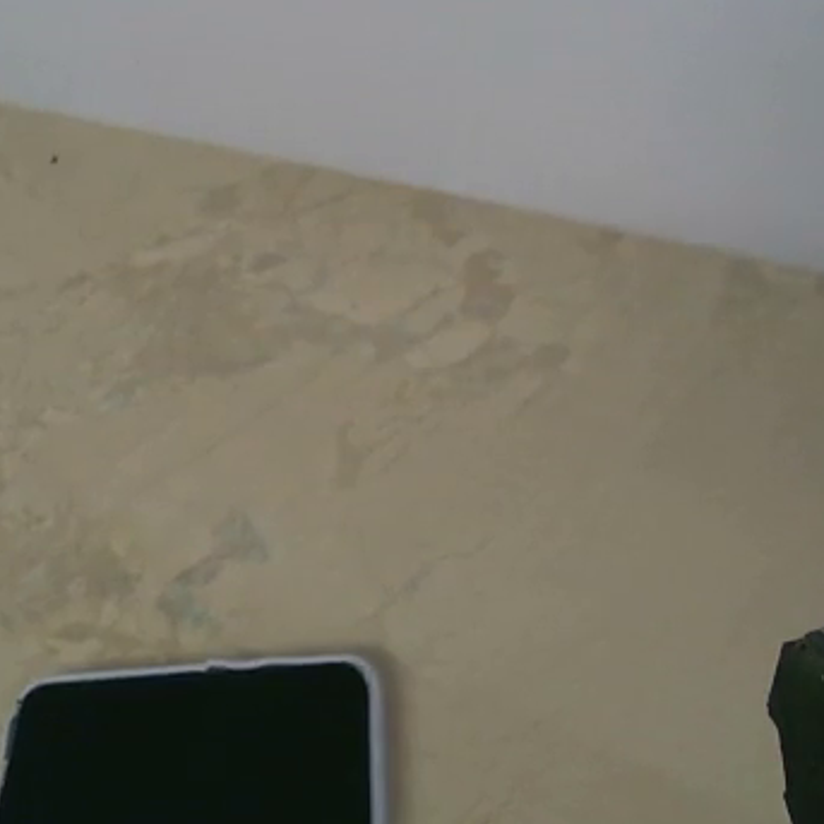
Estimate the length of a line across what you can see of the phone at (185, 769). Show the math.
True size: about 15.0 cm
Endpoints: (0, 776), (382, 762)
Apparent size = sqrt((382 - 0)^2 + (776 - 762)^2) = 382 px
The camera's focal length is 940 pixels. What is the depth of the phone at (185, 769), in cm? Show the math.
Depth = focal length * true size / apparent size = 940 * 15.0 / 382 = 36.9 cm
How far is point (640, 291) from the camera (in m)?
0.457
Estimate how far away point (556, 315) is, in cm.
45.9
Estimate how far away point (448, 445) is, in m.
0.427
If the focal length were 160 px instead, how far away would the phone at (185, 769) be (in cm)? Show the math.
Depth = focal length * true size / apparent size = 160 * 15.0 / 382 = 6.3 cm
